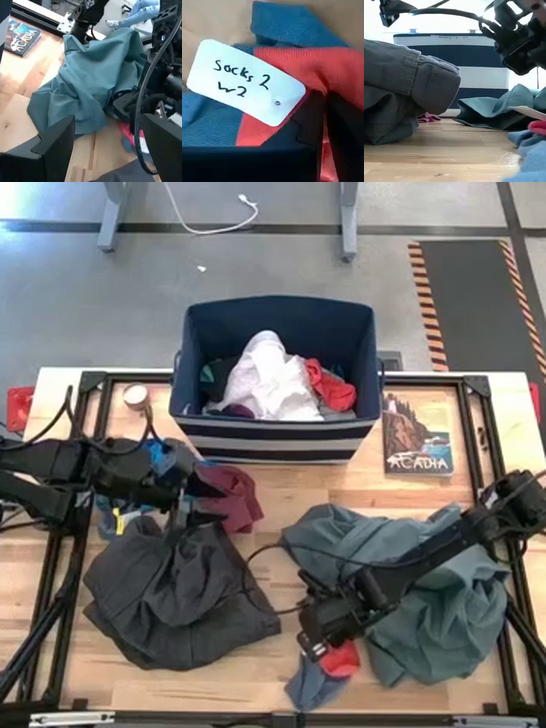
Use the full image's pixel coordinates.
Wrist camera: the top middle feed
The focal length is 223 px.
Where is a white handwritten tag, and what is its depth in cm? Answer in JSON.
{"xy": [246, 91], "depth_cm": 10.9}
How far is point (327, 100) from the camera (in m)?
0.096
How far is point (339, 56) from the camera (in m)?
0.101
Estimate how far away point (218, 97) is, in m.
0.113
